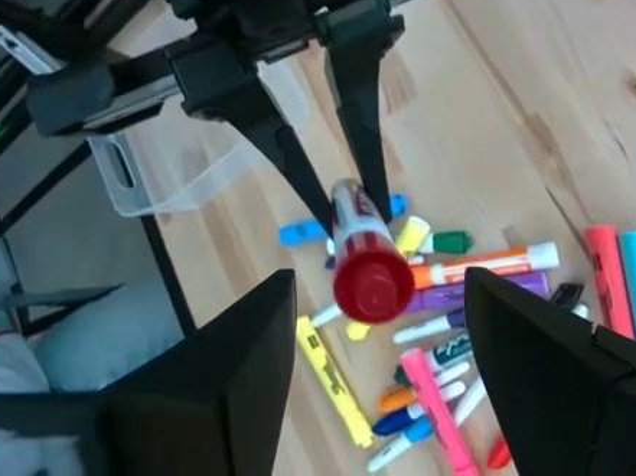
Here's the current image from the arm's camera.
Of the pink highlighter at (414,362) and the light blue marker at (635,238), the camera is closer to the light blue marker.
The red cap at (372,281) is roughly 18 mm across.
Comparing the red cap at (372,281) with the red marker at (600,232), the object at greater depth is the red marker.
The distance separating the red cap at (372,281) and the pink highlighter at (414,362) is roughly 269 mm.
